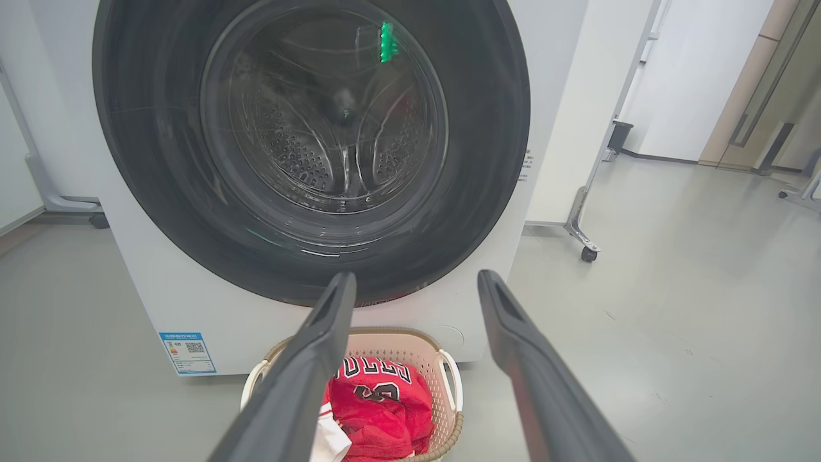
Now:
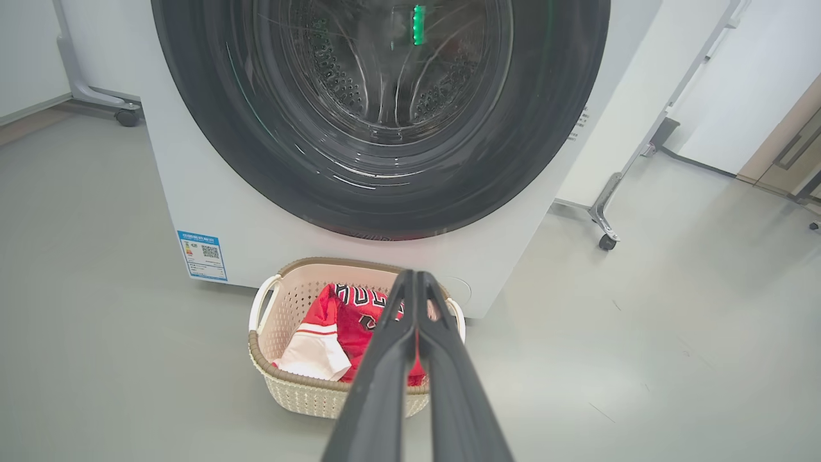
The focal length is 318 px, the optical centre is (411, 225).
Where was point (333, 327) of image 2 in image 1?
[327, 406]
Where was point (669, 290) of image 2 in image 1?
[658, 290]
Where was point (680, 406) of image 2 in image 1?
[694, 409]
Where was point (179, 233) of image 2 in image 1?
[161, 335]
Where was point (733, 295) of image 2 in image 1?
[721, 281]
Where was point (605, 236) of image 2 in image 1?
[585, 248]
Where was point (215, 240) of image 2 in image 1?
[198, 335]
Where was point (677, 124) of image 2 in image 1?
[631, 126]
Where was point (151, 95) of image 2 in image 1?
[117, 212]
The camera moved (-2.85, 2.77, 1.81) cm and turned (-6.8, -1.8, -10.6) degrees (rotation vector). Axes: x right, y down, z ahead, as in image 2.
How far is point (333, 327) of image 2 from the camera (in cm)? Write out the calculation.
Match in image 1: (327, 406)
Lens distortion: small
Corrected for the turn = (327, 406) rotated by (6.8, 1.8, 10.6) degrees = (315, 342)
Shift in x = 315 − 333 = -18 px
Pixels from centre = 315 − 411 = -96 px
Depth = (focal length × move right − pixels from centre × move ahead) ÷ shift = (318 × (-2.85) − (-96) × 1.81) ÷ (-18) = (-906.3 − (-173.76)) ÷ (-18) = -732.54 ÷ (-18) = 40.7 cm
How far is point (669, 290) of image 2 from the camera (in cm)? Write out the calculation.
Match in image 1: (658, 290)
Lens distortion: small
Corrected for the turn = (658, 290) rotated by (6.8, 1.8, 10.6) degrees = (655, 298)
Shift in x = 655 − 669 = -14 px
Pixels from centre = 655 − 411 = 244 px
Depth = (focal length × move right − pixels from centre × move ahead) ÷ shift = (318 × (-2.85) − 244 × 1.81) ÷ (-14) = (-906.3 − 441.64) ÷ (-14) = -1347.94 ÷ (-14) = 96.3 cm
